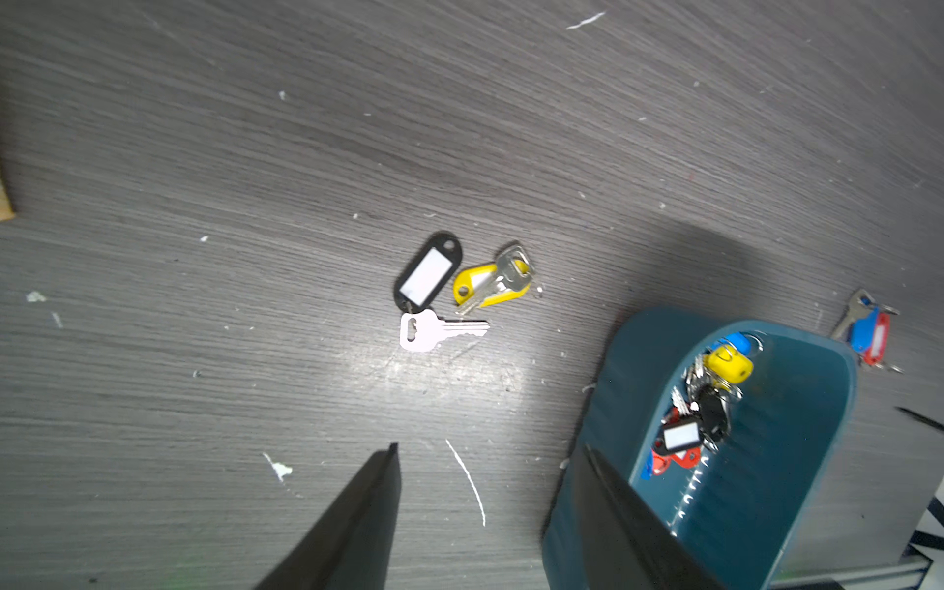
the yellow-tagged key seen at (473, 277) above/below tool axis (wrist cam): up 4 millimeters
gripper advance to level with the yellow-tagged key seen at (473, 277): 113 millimeters
